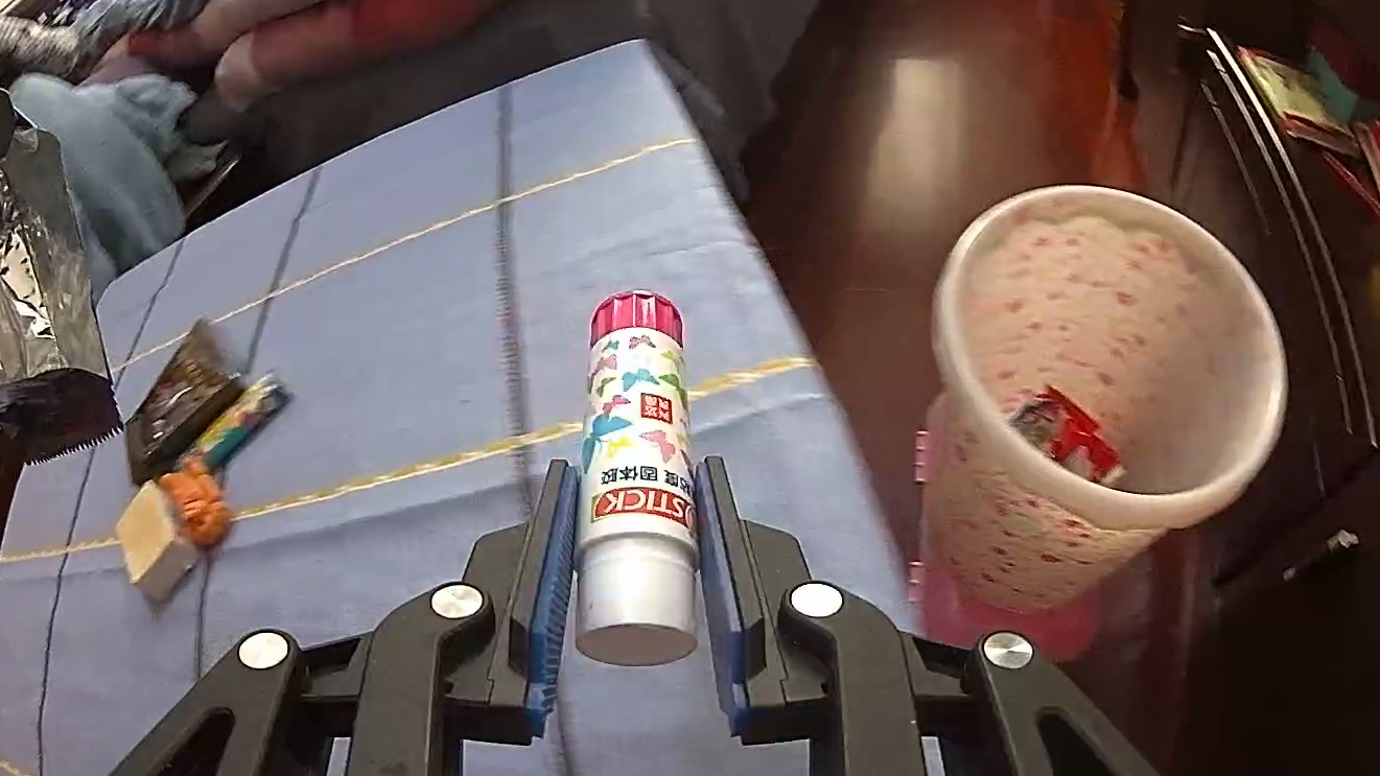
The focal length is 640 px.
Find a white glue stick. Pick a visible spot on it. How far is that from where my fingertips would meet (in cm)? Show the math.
Where the fingertips would meet: pixel (637, 492), depth ≈ 12.9 cm
White glue stick: pixel (637, 454), depth ≈ 11.0 cm
Forward = object depth - fingertip depth = 11.0 - 12.9 = -1.9 cm
Right of the fingertips ≈ 0.0 cm
Down from the fingertips ≈ -1.2 cm
Straight-line distance = sqrt(forward^2 + right^2 + down^2) = sqrt((-1.9)^2 + 0.0^2 + (-1.2)^2) = 2.2 cm
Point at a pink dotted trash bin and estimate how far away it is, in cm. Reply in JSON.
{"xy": [1039, 496], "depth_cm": 24.0}
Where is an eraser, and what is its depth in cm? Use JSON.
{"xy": [157, 543], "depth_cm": 22.1}
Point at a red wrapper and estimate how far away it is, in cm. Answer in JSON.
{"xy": [1066, 439], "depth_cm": 41.5}
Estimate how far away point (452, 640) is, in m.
0.069
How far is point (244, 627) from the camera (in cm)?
20.4
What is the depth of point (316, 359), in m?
0.300
